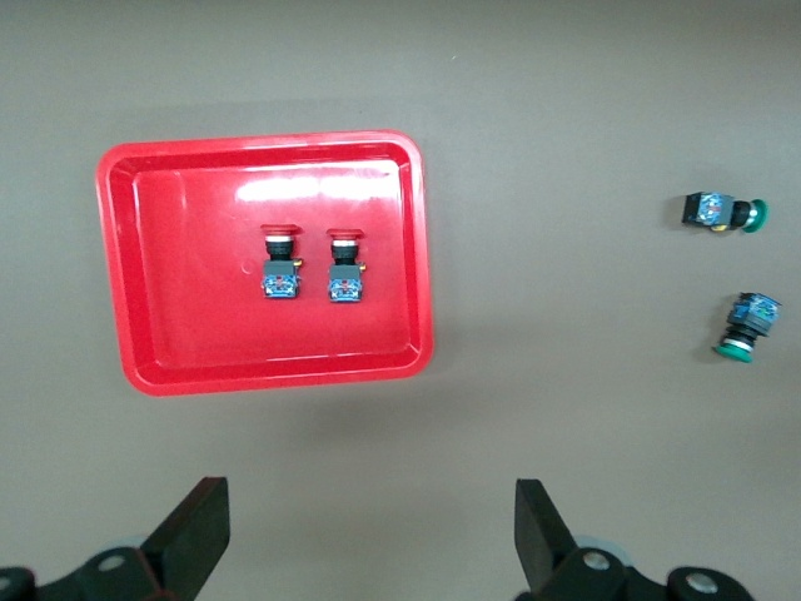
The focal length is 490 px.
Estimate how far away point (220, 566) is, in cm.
57.7
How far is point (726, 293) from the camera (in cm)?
57.3
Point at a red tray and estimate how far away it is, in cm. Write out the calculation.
Pixel: (184, 205)
Endpoints: (110, 272), (427, 250)
Size in pixels = √((427 - 110)² + (272 - 250)²) = 318 px
Actual size ≈ 33.0 cm
Depth = focal length × actual size / size in pixels = 490 × 33.0 / 318 = 50.8 cm
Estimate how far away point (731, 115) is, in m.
0.546
